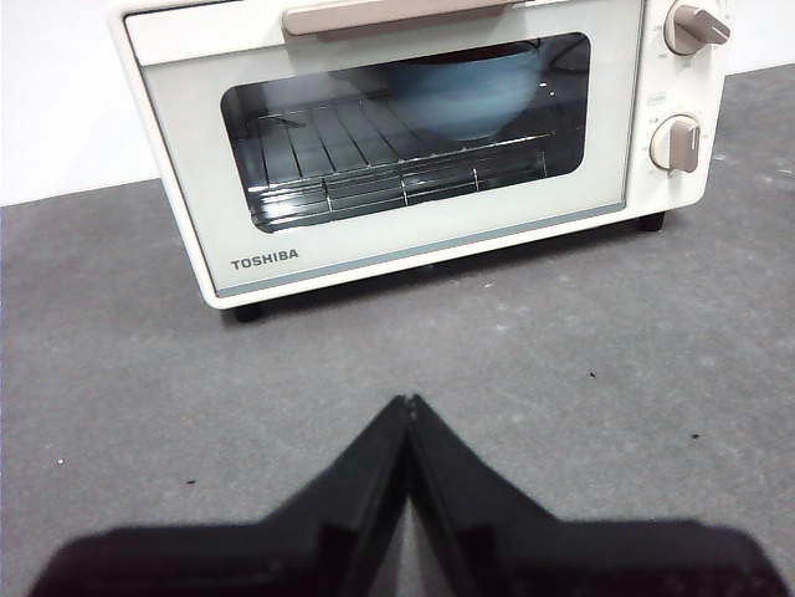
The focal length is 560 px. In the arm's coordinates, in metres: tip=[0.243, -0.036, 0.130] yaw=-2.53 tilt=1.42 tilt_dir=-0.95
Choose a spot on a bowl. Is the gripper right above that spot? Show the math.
Bowl: at (463, 88)
Going straight down, the gripper lands: below the image
Gap right in the image ≈ 0.037 m
Gap up in the image ≈ 0.267 m
Image right, in the arm's axes = (cos(yaw), sin(yaw)) = (cos(-2.53), sin(-2.53)) = (-0.819, -0.574)
Image up, in the arm's axes = (-sin(yaw), cos(yaw)) = (0.574, -0.819)
Move = gap right × image right + gap up × image up = 0.037 × (-0.819, -0.574) + 0.267 × (0.574, -0.819) = (0.123, -0.240) m
New position = tip + move = (0.243, -0.036) + (0.123, -0.240) = (0.366, -0.276) m
Distance to move = √(0.123² + (-0.240)²) = 0.270 m
Lined up (within 0.02 m)? 0.270 ≥ 0.02, so no
